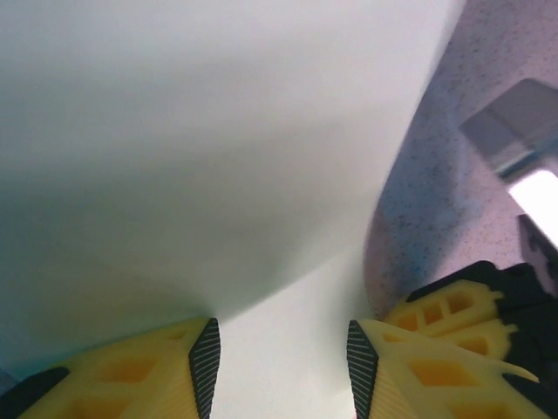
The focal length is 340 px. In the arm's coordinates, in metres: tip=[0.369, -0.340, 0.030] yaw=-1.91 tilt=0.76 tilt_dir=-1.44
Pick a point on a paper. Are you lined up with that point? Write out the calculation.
Paper: at (218, 157)
Where the gripper would land if it went straight down: (248, 312)
Error right in the image ~ -0.009 m
Error up in the image ~ 0.048 m
Image right, in the arm's axes = (cos(yaw), sin(yaw)) = (cos(-1.91), sin(-1.91)) = (-0.333, -0.943)
Image up, in the arm's axes = (-sin(yaw), cos(yaw)) = (0.943, -0.333)
Move = error right * image right + error up * image up = -0.009 * (-0.333, -0.943) + 0.048 * (0.943, -0.333) = (0.048, -0.007) m
Goal = tip + move = (0.369, -0.340) + (0.048, -0.007) = (0.417, -0.347) m
Length of the move = sqrt(0.048**2 + (-0.007)**2) = 0.049 m
Lined up (within 0.02 m)? 0.049 >= 0.02, so no
